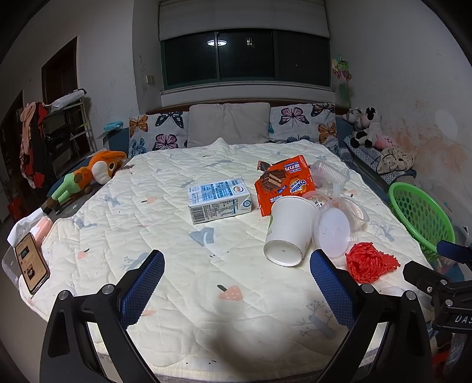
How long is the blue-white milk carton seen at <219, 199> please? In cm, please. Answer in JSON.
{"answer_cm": 10.5}
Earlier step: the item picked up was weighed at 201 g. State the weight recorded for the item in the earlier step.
201 g
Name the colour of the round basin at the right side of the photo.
Green
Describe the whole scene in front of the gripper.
A bed with a pale patterned cover fills most of a bedroom, with pillows lined up below a dark window. A small group of items, including a box, wrappers and white or clear containers, lies on the bed. Black gripper fingers show along the bottom and right edges.
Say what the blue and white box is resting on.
The bed
